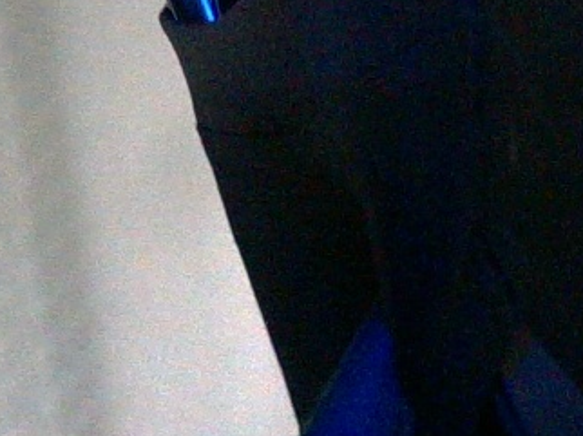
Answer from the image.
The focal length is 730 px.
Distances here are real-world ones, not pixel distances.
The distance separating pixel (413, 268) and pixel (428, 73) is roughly one inch.
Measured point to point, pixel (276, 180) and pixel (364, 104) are two inches apart.
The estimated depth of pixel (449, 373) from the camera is three inches.
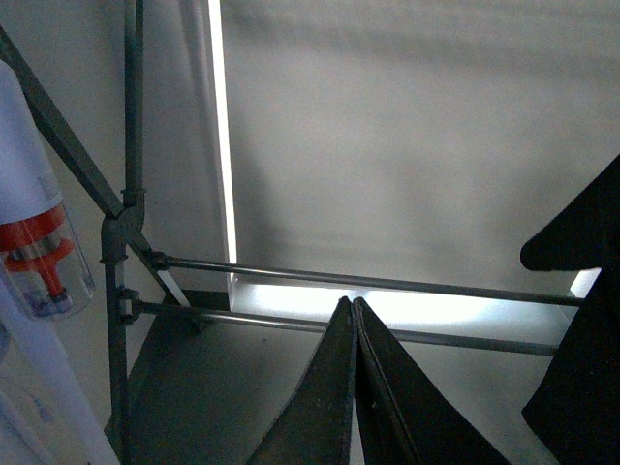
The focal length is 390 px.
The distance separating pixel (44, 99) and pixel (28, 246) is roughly nine inches.
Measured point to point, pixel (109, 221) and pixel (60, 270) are twelve inches apart.
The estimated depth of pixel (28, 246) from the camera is nineteen inches.
